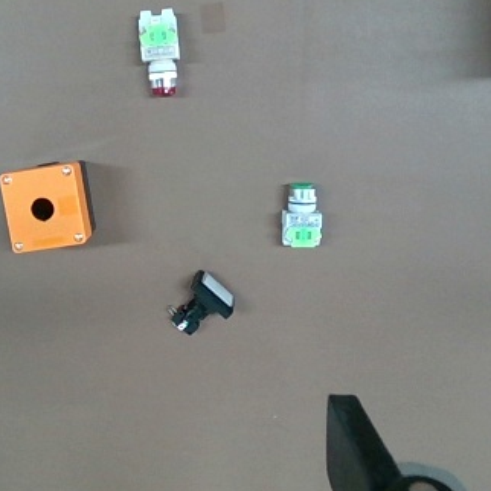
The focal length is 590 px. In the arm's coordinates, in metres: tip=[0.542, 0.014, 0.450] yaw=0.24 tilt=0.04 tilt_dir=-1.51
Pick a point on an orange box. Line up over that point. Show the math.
Orange box: at (46, 205)
Going straight down, the gripper lands at: (187, 190)
Offset right in the image ≈ -0.134 m
Offset up in the image ≈ -0.003 m
Image right, in the arm's axes = (cos(yaw), sin(yaw)) = (cos(0.24), sin(0.24)) = (0.971, 0.238)
Image up, in the arm's axes = (-sin(yaw), cos(yaw)) = (-0.238, 0.971)
Move = offset right × image right + offset up × image up = -0.134 × (0.971, 0.238) + (-0.003) × (-0.238, 0.971) = (-0.129, -0.035) m
Goal = tip + move = (0.542, 0.014) + (-0.129, -0.035) = (0.413, -0.021) m
Distance to move = √((-0.129)² + (-0.035)²) = 0.134 m
Already lined up (within 0.02 m)? 0.134 ≥ 0.02, so no
